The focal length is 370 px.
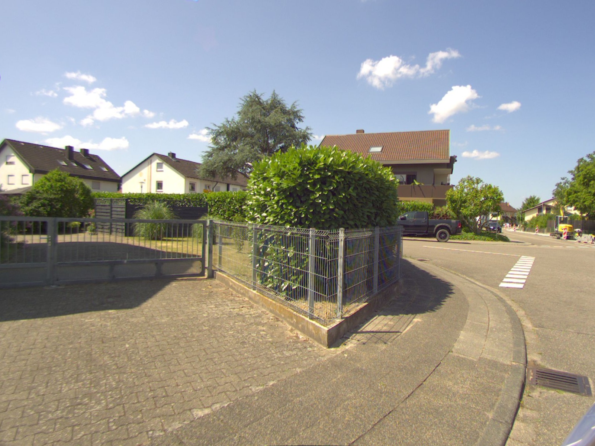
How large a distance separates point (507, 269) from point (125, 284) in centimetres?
1029

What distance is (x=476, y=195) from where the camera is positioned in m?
28.2

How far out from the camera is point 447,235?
967 inches

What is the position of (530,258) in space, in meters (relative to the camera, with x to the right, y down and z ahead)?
(8.85, 1.29, 13.69)

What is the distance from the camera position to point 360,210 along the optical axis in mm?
5798

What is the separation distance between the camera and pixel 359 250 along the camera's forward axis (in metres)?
5.65

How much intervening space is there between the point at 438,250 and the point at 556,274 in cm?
703

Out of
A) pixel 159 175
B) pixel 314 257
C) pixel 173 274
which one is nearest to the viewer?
pixel 314 257

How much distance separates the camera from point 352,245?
18.7 ft

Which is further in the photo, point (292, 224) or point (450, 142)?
point (450, 142)

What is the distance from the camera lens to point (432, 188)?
33.4 metres

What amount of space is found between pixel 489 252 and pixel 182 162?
4842 centimetres

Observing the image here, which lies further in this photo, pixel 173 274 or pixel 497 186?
pixel 497 186

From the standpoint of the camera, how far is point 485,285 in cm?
832

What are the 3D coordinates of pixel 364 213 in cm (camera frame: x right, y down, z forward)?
(110, -15, 596)

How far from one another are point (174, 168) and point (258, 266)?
48284mm

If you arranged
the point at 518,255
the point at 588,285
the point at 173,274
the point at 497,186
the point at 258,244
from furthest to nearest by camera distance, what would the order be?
the point at 497,186
the point at 518,255
the point at 588,285
the point at 173,274
the point at 258,244

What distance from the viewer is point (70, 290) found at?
637cm

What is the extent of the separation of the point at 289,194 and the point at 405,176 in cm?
3263

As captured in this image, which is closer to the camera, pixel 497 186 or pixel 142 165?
pixel 497 186

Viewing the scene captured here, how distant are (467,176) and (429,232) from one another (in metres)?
8.01

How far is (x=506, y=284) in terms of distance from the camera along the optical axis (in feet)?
28.0

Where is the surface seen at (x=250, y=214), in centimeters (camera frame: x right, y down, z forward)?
(-84, -15, 667)
